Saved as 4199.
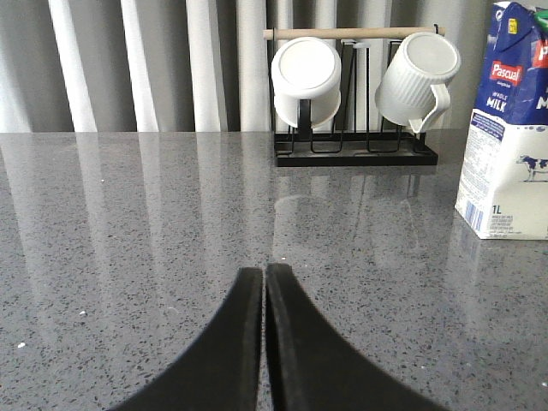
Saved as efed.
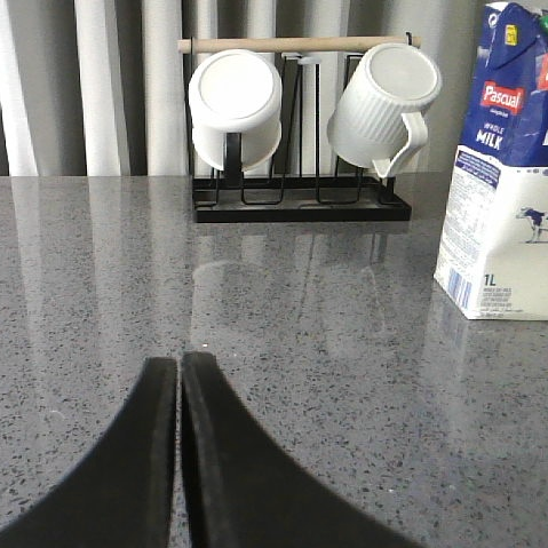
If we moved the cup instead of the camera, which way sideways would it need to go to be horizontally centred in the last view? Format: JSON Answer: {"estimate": "left"}
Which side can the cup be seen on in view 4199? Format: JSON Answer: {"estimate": "right"}
